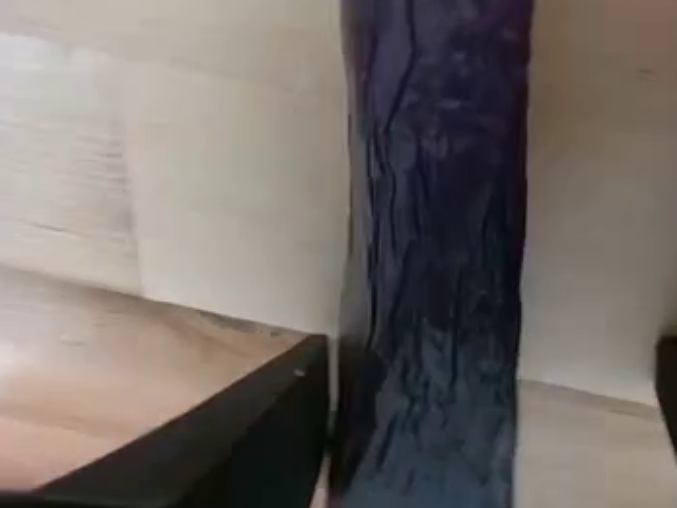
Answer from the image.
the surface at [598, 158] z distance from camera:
8.8 centimeters
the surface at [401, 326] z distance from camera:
8.9 centimeters
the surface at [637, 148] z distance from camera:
8.6 centimeters
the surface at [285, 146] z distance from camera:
10.2 centimeters
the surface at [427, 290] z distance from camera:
8.7 centimeters
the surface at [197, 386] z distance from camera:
13.7 centimeters
